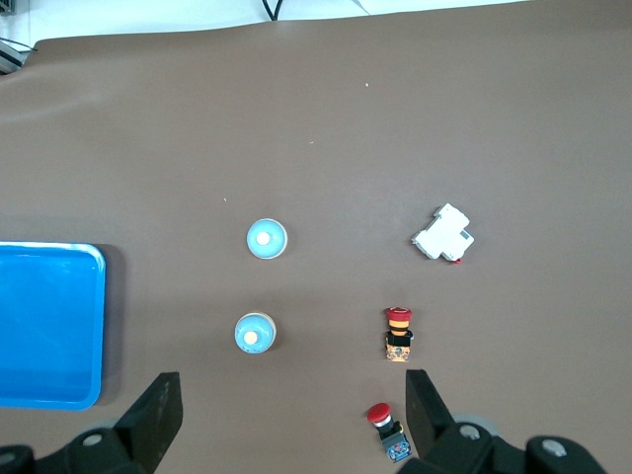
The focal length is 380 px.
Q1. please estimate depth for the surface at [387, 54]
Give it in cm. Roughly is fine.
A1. ~61 cm.

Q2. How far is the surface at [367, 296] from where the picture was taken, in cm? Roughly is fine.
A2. ~60 cm.

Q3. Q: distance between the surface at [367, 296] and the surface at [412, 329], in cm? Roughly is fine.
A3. ~9 cm.

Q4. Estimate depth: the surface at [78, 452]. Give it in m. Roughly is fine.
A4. ~0.10 m.

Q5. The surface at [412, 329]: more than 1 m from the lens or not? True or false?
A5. False.

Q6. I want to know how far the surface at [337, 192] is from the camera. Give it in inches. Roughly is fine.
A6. ~24 in.

